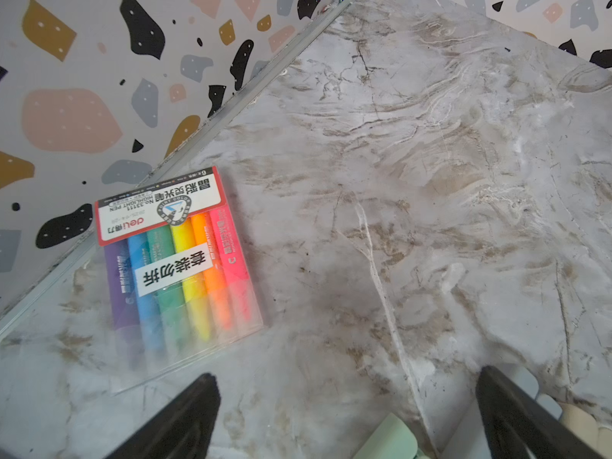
[request] The box at x=182, y=295, left or right of the fingertips, and how much (cm)?
[reply] left: 11.2
[request] What is the remaining forward travel for the fingers to reach the box at x=182, y=295 (cm)? Leave out the unit.
[reply] 8.2
